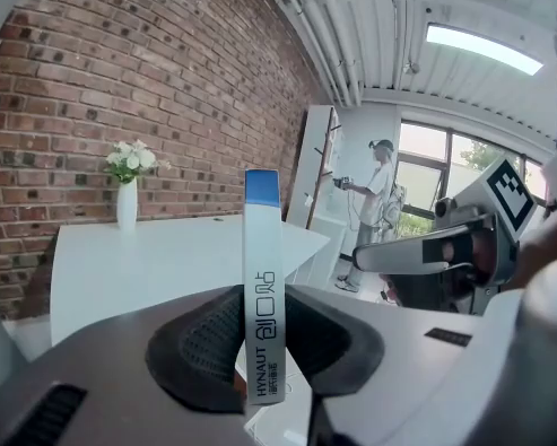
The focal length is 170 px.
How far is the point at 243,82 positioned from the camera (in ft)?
2.678

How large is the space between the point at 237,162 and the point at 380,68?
251.5 centimetres

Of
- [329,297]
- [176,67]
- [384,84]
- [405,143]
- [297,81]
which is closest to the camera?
[329,297]

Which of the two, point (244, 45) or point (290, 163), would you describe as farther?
point (290, 163)

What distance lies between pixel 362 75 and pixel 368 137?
3.188 feet

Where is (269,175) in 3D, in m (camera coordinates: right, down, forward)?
(-0.005, -0.030, 0.103)

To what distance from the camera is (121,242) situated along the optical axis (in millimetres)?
415

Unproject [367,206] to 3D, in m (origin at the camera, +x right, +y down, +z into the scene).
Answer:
(0.912, -0.159, 1.653)

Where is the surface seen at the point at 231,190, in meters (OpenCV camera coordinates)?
(-0.302, -0.207, 1.043)

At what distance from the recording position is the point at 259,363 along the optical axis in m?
0.081

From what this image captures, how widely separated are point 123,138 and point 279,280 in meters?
0.741

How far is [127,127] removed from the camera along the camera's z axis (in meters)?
0.428

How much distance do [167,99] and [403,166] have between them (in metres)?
3.336

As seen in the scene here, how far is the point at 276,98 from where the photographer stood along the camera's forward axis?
1.137m

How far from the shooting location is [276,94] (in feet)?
3.662

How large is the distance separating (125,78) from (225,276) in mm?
778

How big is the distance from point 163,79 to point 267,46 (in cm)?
88.1

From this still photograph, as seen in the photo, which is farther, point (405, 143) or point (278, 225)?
point (405, 143)

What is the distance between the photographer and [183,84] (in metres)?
0.538

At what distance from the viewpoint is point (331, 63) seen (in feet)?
4.756

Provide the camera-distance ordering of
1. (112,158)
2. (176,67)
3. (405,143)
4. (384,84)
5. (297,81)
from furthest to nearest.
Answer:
(405,143) > (384,84) > (297,81) > (176,67) > (112,158)

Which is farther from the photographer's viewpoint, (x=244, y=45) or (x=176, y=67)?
(x=244, y=45)

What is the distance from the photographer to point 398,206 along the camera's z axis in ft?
5.024
